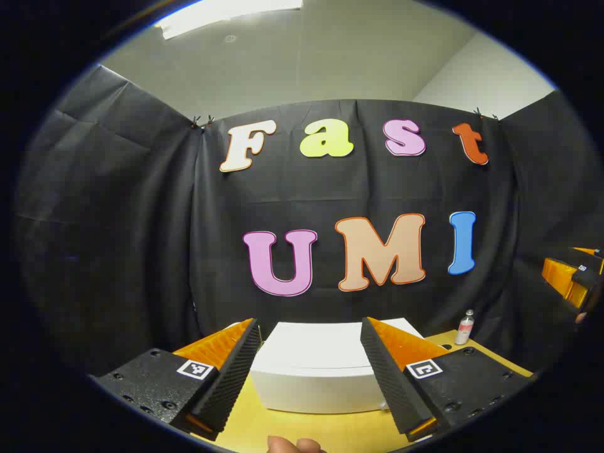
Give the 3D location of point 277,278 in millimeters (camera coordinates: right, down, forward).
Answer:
(-97, 233, 768)

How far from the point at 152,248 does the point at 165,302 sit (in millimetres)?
267

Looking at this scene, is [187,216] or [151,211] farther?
[187,216]

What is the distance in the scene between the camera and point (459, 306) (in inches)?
24.22

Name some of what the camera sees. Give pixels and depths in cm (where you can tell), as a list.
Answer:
- yellow table (311, 431)
- white microwave oven (318, 367): 32.0 cm
- small bottle (465, 328): 47.5 cm

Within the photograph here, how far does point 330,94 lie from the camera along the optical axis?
67.28 inches

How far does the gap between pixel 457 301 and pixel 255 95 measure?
2616mm

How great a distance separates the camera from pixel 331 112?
2.759 ft

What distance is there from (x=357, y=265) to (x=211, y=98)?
2433 millimetres

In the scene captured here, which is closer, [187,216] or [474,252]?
[474,252]

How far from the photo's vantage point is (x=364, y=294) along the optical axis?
2.217 ft

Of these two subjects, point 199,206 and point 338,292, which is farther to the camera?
point 199,206

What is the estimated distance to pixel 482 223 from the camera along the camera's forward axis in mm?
624

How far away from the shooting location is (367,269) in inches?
26.89

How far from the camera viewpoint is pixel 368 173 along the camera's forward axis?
29.57 inches

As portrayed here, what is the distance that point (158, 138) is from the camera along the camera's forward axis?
0.689 meters

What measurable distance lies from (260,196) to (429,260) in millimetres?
746

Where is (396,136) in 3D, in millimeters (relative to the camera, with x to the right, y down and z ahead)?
(410, -451, 731)
